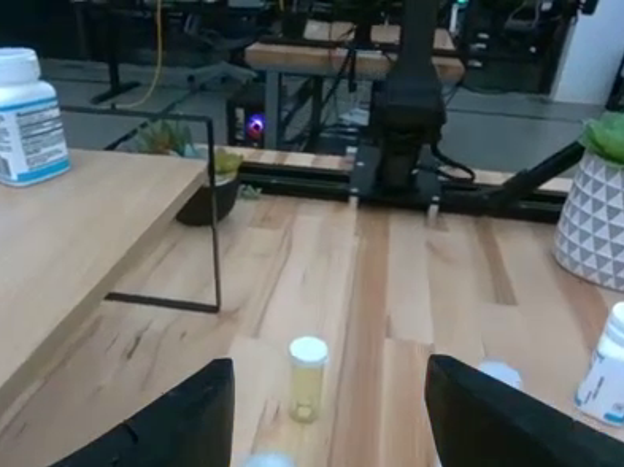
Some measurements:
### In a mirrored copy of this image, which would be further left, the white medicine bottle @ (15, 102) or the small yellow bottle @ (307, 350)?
the small yellow bottle

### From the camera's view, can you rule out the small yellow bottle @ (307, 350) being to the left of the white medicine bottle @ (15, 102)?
yes

